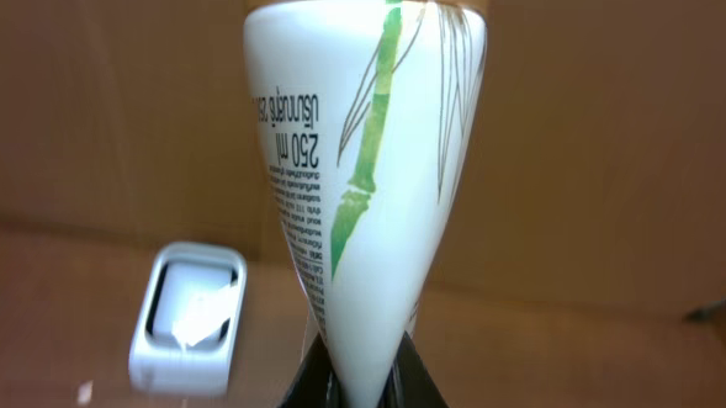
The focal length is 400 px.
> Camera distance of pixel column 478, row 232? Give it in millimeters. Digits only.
483
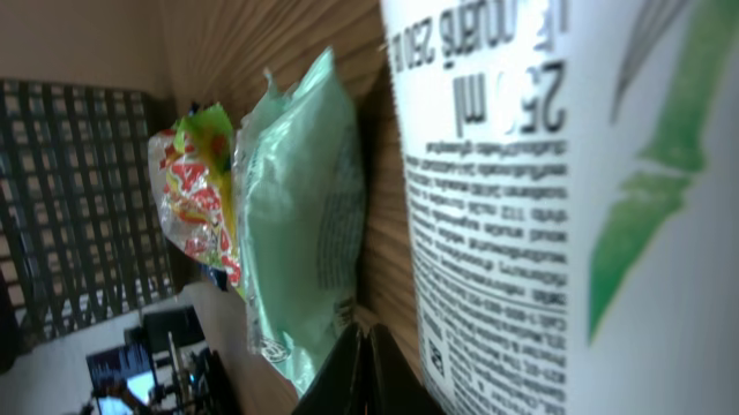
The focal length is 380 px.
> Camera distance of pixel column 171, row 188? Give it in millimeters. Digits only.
236
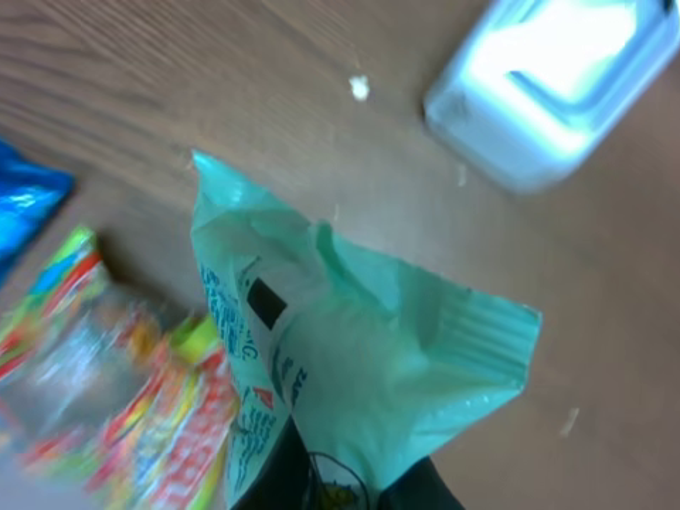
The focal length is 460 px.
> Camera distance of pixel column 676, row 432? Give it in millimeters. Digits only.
330
